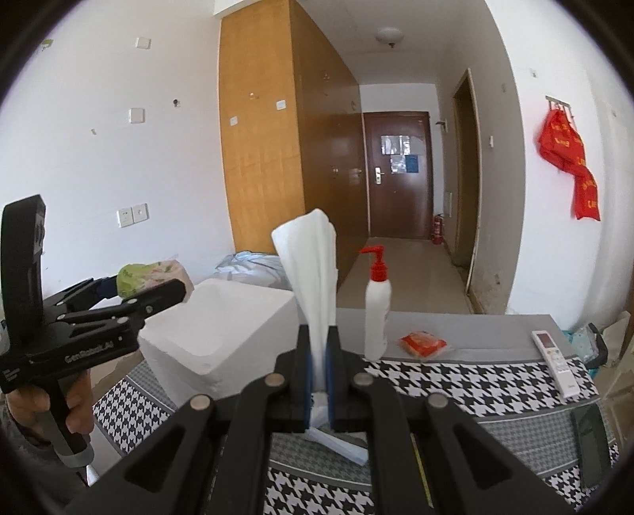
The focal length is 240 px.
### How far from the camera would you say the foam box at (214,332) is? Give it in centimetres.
38 cm, roughly.

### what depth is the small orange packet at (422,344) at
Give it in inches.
15 in or so.

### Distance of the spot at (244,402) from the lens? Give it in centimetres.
The spot at (244,402) sits about 6 cm away.

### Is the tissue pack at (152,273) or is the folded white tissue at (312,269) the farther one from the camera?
That's the tissue pack.

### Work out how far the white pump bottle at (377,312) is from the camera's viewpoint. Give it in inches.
I'd estimate 14 in.

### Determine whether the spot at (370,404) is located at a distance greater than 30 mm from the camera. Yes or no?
yes

